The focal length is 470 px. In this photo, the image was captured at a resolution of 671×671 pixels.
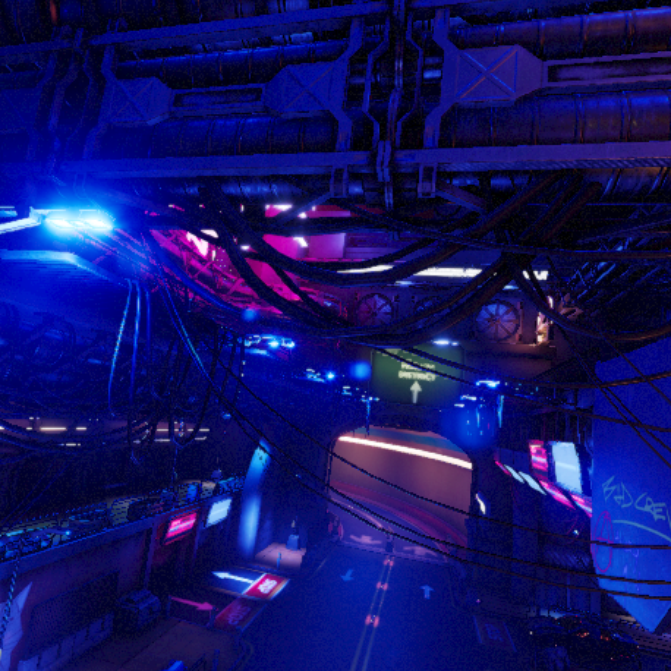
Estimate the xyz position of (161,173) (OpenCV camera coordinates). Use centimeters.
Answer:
(-251, -232, 654)

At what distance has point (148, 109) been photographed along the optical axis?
22.1 ft

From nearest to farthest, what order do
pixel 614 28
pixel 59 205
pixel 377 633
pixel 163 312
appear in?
pixel 59 205, pixel 614 28, pixel 163 312, pixel 377 633

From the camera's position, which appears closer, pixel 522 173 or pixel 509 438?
pixel 522 173

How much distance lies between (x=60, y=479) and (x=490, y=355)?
3234cm

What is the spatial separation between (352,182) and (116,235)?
23.6 meters

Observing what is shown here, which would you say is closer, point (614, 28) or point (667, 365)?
point (614, 28)

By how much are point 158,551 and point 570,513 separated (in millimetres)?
27981

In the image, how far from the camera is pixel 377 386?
4025 centimetres

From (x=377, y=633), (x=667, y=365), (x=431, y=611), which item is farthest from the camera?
(x=431, y=611)

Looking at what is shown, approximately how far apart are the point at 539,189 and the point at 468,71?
67.1 inches

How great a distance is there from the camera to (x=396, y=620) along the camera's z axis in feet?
90.8

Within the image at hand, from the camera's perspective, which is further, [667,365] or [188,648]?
[188,648]

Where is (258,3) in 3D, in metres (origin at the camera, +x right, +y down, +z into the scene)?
(-1.19, -5.02, 7.05)

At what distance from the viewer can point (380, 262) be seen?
6736mm

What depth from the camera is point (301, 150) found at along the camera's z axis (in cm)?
670

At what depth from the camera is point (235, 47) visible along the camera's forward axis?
7.73 m

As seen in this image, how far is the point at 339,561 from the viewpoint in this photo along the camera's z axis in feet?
122

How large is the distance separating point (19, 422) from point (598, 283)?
33902 millimetres

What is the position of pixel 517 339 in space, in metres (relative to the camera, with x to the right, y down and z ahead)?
(15.39, 0.34, 41.62)

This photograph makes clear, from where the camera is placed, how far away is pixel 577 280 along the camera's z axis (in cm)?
3682

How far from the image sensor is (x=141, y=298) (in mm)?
6863

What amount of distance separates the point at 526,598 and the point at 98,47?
1518 inches
